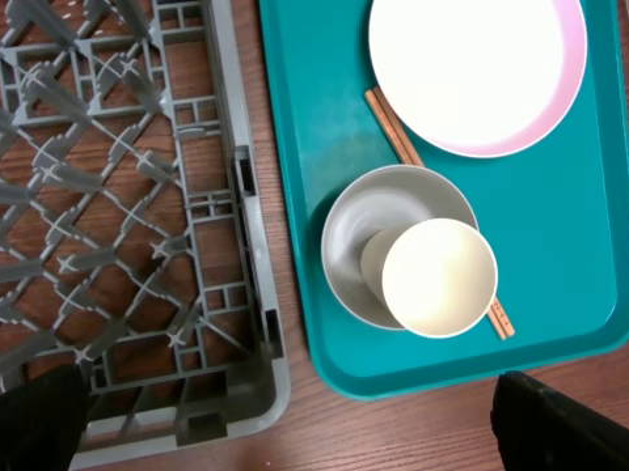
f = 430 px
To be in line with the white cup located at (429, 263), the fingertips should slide 3 inches right.
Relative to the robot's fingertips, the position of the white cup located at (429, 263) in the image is higher.
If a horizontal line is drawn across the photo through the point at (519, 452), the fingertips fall above it.
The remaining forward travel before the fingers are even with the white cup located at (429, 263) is 6 inches.
